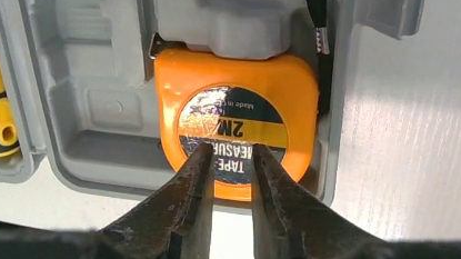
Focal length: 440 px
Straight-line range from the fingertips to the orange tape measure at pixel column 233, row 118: 0.012 meters.
